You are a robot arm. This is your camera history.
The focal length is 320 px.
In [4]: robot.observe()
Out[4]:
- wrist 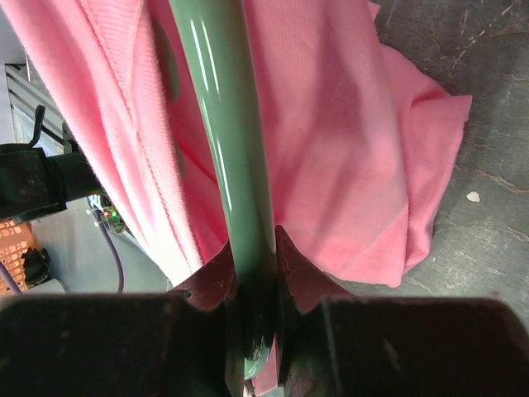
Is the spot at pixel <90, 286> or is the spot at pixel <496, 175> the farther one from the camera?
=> The spot at pixel <90, 286>
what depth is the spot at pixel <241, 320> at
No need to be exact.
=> About 4 inches
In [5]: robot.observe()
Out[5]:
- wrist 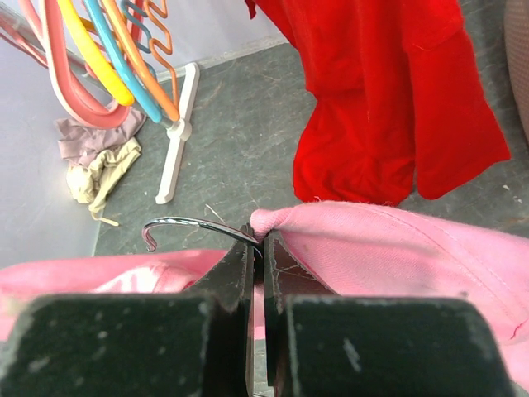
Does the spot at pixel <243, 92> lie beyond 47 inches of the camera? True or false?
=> False
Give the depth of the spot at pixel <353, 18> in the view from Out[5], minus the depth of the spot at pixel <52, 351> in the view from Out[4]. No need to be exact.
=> 9 inches
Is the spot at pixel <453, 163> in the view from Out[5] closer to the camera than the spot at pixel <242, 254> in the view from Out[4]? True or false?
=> False
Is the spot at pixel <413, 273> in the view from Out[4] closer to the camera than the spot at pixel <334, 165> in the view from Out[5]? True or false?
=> True
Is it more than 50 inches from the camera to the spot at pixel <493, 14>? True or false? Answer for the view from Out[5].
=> False
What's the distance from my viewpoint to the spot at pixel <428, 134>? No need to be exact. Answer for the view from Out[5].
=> About 11 inches
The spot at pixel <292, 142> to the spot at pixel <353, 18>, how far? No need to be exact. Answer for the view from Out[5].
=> About 15 inches
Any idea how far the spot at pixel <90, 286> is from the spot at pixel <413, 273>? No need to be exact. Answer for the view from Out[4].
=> About 24 inches
